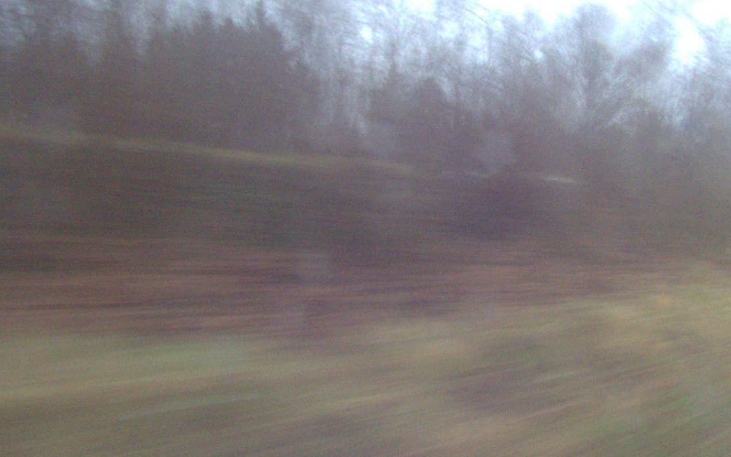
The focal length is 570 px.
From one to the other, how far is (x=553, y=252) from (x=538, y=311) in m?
2.78

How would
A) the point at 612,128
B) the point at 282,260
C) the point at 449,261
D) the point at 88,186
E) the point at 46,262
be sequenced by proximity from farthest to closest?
the point at 612,128
the point at 449,261
the point at 282,260
the point at 88,186
the point at 46,262

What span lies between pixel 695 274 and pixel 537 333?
22.5ft

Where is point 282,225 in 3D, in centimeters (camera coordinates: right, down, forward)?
(-98, -3, 697)

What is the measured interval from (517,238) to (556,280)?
3.41ft

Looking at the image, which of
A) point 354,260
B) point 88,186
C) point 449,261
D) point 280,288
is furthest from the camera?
point 449,261

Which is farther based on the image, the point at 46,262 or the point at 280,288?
the point at 280,288

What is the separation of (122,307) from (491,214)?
18.7 feet

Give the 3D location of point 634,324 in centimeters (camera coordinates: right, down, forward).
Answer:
(371, 128, 751)

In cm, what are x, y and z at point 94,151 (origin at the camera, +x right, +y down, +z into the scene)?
(-244, -67, 543)

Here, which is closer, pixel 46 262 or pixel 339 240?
pixel 46 262

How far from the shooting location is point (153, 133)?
229 inches

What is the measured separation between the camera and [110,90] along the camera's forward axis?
17.3 feet

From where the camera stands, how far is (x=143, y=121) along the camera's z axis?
5546 millimetres

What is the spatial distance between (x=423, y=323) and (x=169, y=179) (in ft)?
9.93

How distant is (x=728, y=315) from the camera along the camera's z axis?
9.54 metres

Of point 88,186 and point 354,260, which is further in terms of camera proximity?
point 354,260

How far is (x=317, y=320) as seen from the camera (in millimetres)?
5663

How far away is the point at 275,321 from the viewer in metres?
5.42

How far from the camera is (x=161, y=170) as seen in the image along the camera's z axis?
5.82m

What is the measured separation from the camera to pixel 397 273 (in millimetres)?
7124

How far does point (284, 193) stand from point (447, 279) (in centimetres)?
233

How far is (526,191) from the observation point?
8.86 metres
